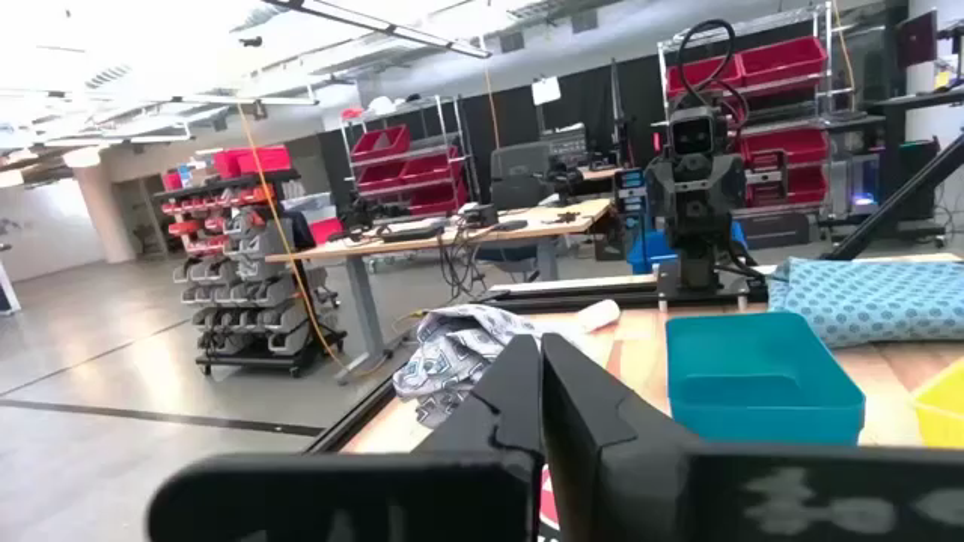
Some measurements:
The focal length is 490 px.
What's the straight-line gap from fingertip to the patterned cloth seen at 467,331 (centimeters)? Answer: ~36.2 centimeters
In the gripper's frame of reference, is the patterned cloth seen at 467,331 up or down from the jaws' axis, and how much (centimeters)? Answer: down: 15.6 centimeters
